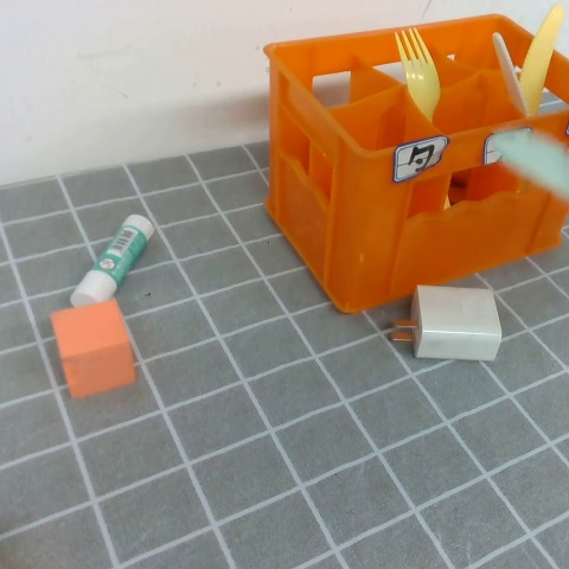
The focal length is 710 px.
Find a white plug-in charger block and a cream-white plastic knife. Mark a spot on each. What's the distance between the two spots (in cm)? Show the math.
White plug-in charger block: at (456, 324), depth ≈ 46.5 cm
Cream-white plastic knife: at (506, 70), depth ≈ 48.6 cm
Gap in the image plane ≈ 17.4 cm
Depth gap = 48.6 − 46.5 = 2.1 cm
Straight-line distance = √(gap in the image plane² + depth gap²) = √(17.4² + 2.1²) = 17.5 cm
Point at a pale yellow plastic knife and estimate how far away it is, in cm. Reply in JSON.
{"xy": [544, 45], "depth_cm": 49.1}
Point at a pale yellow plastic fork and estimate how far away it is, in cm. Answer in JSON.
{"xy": [417, 74], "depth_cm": 49.2}
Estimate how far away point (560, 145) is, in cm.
48.8
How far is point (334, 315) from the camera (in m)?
0.49
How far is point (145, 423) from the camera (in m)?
0.41
